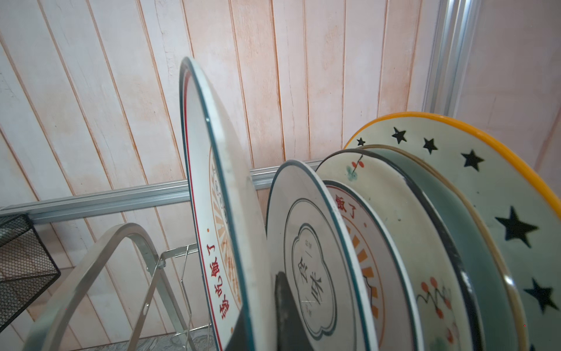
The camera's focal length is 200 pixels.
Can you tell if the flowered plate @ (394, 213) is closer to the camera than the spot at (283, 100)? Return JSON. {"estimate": true}
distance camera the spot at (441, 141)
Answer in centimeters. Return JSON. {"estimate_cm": 14.1}
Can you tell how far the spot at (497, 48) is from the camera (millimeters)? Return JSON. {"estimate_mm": 282}
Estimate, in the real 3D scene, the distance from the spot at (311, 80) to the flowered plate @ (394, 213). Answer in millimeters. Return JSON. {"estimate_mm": 283}
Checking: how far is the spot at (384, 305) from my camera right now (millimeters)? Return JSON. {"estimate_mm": 127}
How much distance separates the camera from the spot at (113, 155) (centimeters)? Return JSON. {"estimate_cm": 36.9}
